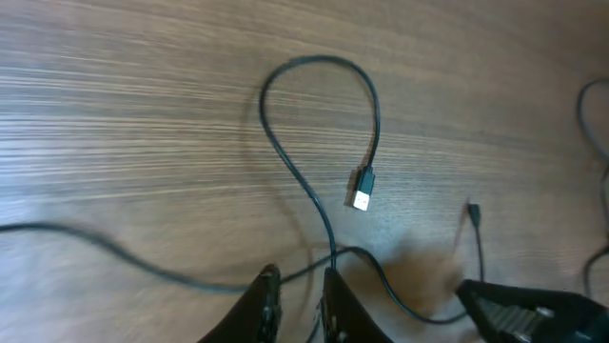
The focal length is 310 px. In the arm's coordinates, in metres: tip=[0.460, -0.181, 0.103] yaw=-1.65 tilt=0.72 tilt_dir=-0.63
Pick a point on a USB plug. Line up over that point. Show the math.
USB plug: pixel (362, 187)
Where the gripper would land: (229, 247)
Offset right in the image: about 0.098 m
Offset up in the image: about 0.043 m
Image right, in the arm's axes = (cos(yaw), sin(yaw)) = (cos(-1.65), sin(-1.65)) = (-0.079, -0.997)
Image up, in the arm's axes = (-sin(yaw), cos(yaw)) = (0.997, -0.079)
Move = offset right * image right + offset up * image up = 0.098 * (-0.079, -0.997) + 0.043 * (0.997, -0.079) = (0.035, -0.101) m
Target = tip + move = (0.460, -0.181) + (0.035, -0.101) = (0.495, -0.282) m
Length of the move = sqrt(0.035^2 + (-0.101)^2) = 0.107 m
Lined up before the move (within 0.02 m)? 0.107 >= 0.02, so no
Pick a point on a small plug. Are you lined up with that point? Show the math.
Small plug: pixel (473, 214)
Where the gripper would land: (229, 247)
Offset right in the image: about 0.231 m
Offset up in the image: about 0.022 m
Image right, in the arm's axes = (cos(yaw), sin(yaw)) = (cos(-1.65), sin(-1.65)) = (-0.079, -0.997)
Image up, in the arm's axes = (-sin(yaw), cos(yaw)) = (0.997, -0.079)
Move = offset right * image right + offset up * image up = 0.231 * (-0.079, -0.997) + 0.022 * (0.997, -0.079) = (0.004, -0.232) m
Target = tip + move = (0.460, -0.181) + (0.004, -0.232) = (0.464, -0.413) m
Length of the move = sqrt(0.004^2 + (-0.232)^2) = 0.232 m
Lined up (within 0.02 m)? 0.232 >= 0.02, so no
